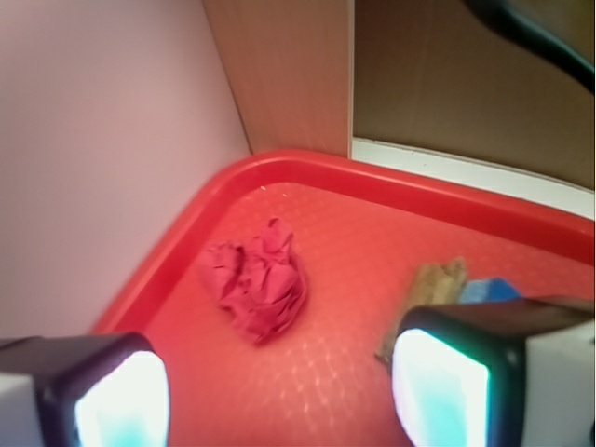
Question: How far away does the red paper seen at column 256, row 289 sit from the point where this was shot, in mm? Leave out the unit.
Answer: 139

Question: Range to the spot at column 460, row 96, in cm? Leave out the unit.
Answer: 18.4

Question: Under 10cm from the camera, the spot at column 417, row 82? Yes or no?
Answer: No

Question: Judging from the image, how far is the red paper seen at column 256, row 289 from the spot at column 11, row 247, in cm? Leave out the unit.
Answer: 10.8

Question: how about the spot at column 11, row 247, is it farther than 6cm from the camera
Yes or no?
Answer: Yes

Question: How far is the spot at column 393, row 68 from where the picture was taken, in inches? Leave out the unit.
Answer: 7.4

